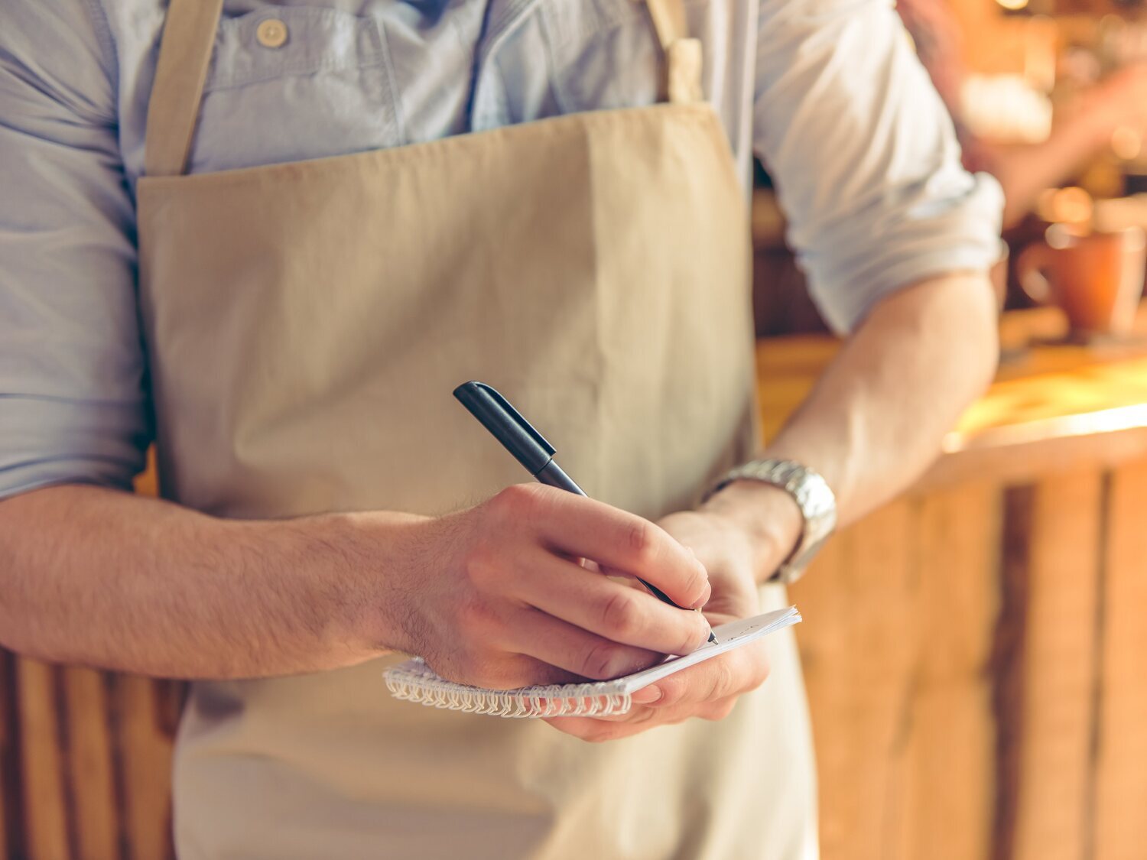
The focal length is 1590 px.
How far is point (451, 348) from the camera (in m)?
0.71
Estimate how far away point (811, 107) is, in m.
0.80
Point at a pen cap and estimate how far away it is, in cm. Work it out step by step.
Location: (506, 424)
Edge pixels: (461, 384), (547, 462)
Size in the image = √((547 - 461)² + (462 - 384)²) = 116 px
Actual size ≈ 4.4 cm
Distance from the camera = focal length · actual size / size in the image = 1590 · 4.4 / 116 = 60.3 cm
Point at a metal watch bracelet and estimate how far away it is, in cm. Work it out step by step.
Location: (805, 501)
Edge pixels: (766, 460), (818, 550)
Size in the image = √((818 - 766)² + (550 - 460)²) = 104 px
Actual size ≈ 5.0 cm
Distance from the camera = focal length · actual size / size in the image = 1590 · 5.0 / 104 = 76.4 cm
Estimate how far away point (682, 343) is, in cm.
76.8
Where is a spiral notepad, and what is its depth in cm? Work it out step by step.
Location: (573, 692)
Edge pixels: (397, 696), (800, 617)
Size in the image = √((800 - 397)² + (696 - 617)²) = 411 px
Actual size ≈ 15.3 cm
Distance from the camera = focal length · actual size / size in the image = 1590 · 15.3 / 411 = 59.2 cm
